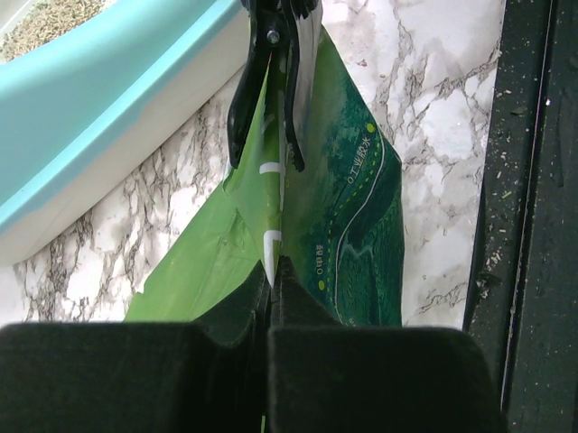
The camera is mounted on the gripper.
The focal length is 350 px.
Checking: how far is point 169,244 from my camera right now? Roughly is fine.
34 centimeters.
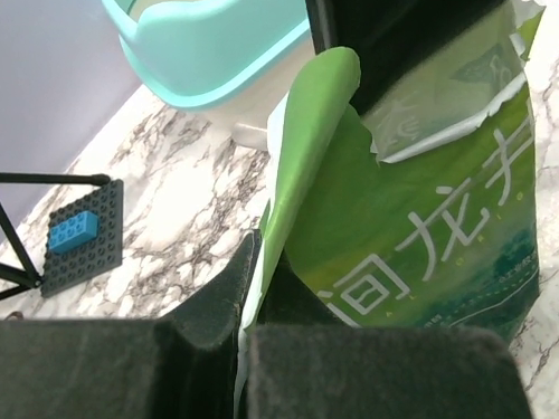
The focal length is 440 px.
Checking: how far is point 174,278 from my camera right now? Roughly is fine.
49 centimeters.
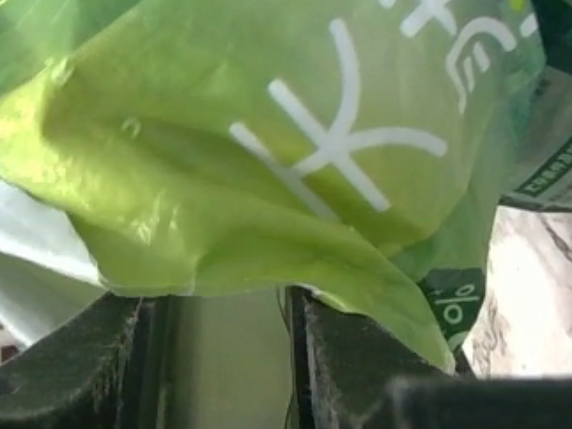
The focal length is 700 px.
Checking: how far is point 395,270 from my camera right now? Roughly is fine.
11 centimeters.
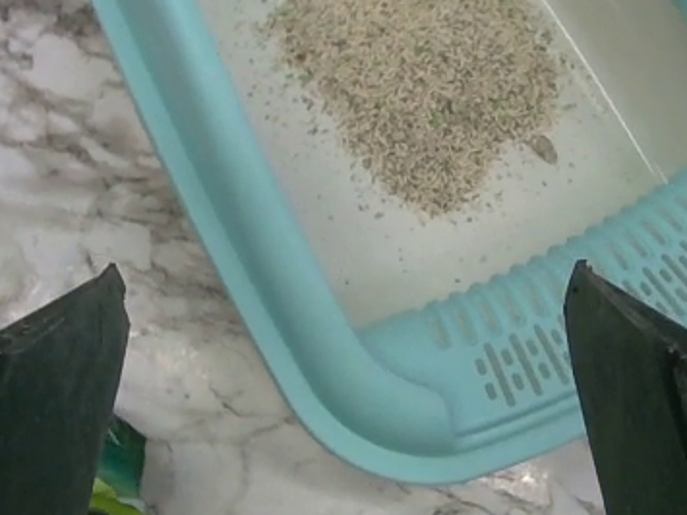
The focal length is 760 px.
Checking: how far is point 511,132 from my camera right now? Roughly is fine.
51 centimeters.
